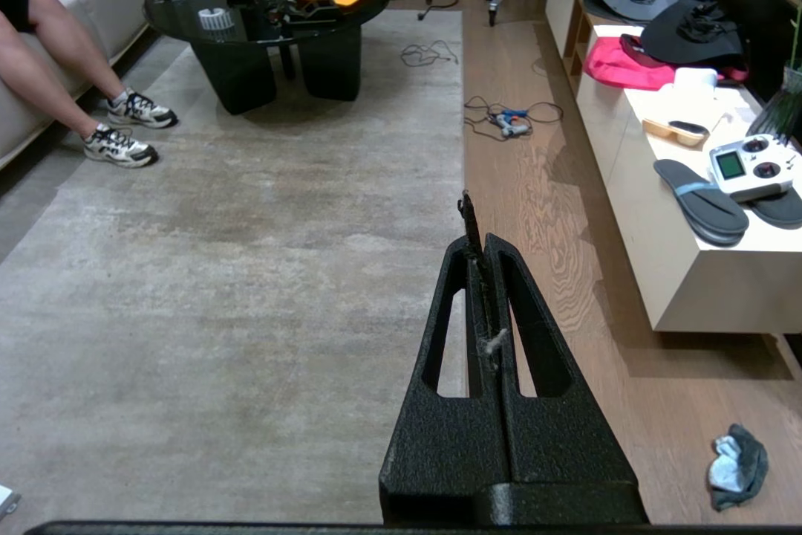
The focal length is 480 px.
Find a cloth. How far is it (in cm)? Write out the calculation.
Pixel: (741, 465)
Endpoints: (731, 506), (746, 430)
Apparent span = sqrt((746 - 731)^2 + (506 - 430)^2) = 77 px
Actual span ≈ 17.5 cm
Depth = focal length * actual span / apparent span = 480 * 17.5 / 77 = 109.1 cm
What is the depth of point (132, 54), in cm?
236.4
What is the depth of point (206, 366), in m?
1.244
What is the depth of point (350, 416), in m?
1.164
